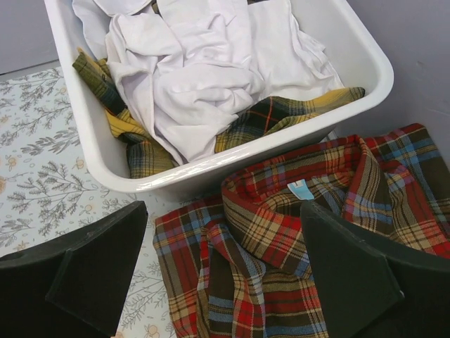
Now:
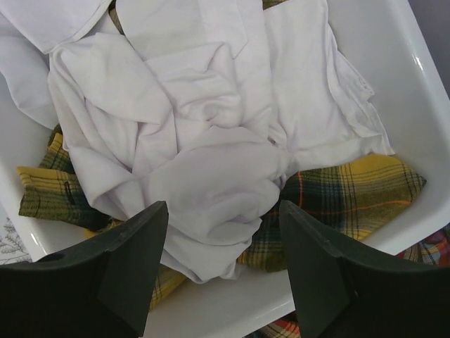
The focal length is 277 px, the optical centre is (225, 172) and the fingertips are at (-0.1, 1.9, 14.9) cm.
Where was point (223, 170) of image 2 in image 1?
[210, 75]
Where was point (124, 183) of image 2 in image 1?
[141, 74]
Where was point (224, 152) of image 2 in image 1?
[213, 67]
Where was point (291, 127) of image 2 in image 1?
[266, 74]
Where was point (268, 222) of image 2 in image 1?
[243, 119]
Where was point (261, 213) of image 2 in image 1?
[237, 109]
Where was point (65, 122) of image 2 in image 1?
[110, 53]
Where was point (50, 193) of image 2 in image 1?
[92, 68]
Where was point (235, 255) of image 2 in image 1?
[215, 132]
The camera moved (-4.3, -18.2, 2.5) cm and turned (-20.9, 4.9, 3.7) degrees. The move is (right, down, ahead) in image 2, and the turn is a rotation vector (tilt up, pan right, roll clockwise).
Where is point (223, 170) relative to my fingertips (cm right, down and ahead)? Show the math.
Same point in image 1: (210, 75)
Lens distortion: small
Without the rotation = (210, 75) rotated by (20.9, -4.9, -3.7) degrees = (168, -62)
Shift in y = -62 - 170 = -232 px
Pixels from centre = -62 - 172 = -234 px
Depth = (focal length * move down - pixels from centre * move ahead) / shift = (277 * (-18.2) - (-234) * 2.5) / (-232) = (-5041.4 - (-585)) / (-232) = -4456.4 / (-232) = 19.2 cm
Right of the camera = (x - centre x) * depth / focal length = (223 - 225) * 19.2 / 277 = -0.1 cm
Down from the camera = (y - centre y) * depth / focal length = (170 - 172) * 19.2 / 277 = -0.1 cm
Offset = (right, down, depth) - fingertips = (-0.1, -0.1, 19.2) - (-0.1, 1.9, 14.9) = (0.0, -2.0, 4.3) cm
Between the fingers? no
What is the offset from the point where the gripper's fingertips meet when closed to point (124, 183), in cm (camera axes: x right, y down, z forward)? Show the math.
Same point in image 1: (141, 74)
Lens distortion: small
Without the rotation = (141, 74) rotated by (20.9, -4.9, -3.7) degrees = (79, -62)
Shift in y = -62 - 183 = -245 px
Pixels from centre = -62 - 172 = -234 px
Depth = (focal length * move down - pixels from centre * move ahead) / shift = (277 * (-18.2) - (-234) * 2.5) / (-245) = (-5041.4 - (-585)) / (-245) = -4456.4 / (-245) = 18.2 cm
Right of the camera = (x - centre x) * depth / focal length = (124 - 225) * 18.2 / 277 = -6.6 cm
Down from the camera = (y - centre y) * depth / focal length = (183 - 172) * 18.2 / 277 = 0.7 cm
Offset = (right, down, depth) - fingertips = (-6.6, 0.7, 18.2) - (-0.1, 1.9, 14.9) = (-6.5, -1.2, 3.3) cm
Between the fingers? no
